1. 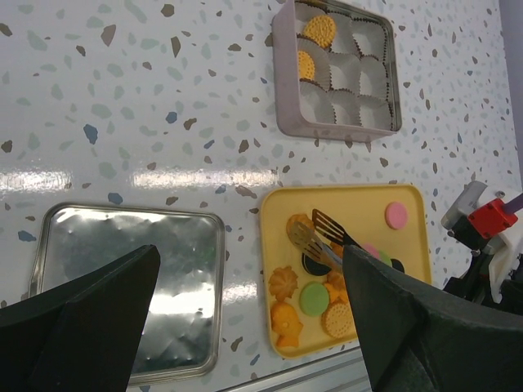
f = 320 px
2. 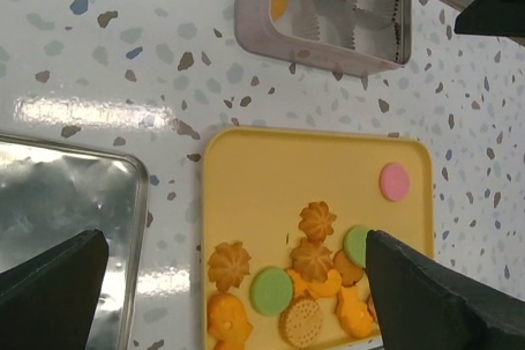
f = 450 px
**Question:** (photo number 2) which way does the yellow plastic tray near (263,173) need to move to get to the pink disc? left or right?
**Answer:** right

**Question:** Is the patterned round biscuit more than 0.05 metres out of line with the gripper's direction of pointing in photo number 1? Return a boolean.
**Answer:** true

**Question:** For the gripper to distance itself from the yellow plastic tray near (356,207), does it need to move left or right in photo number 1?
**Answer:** left

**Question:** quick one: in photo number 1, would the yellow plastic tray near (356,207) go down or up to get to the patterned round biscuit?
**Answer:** up

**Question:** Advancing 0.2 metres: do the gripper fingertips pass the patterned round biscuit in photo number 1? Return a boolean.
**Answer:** false

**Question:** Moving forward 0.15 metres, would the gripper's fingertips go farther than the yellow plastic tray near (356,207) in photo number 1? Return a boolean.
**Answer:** false

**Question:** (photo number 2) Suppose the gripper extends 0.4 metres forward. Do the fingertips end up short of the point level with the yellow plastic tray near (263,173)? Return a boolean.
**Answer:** false

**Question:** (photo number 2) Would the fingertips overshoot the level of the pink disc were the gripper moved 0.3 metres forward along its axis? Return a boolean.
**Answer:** true

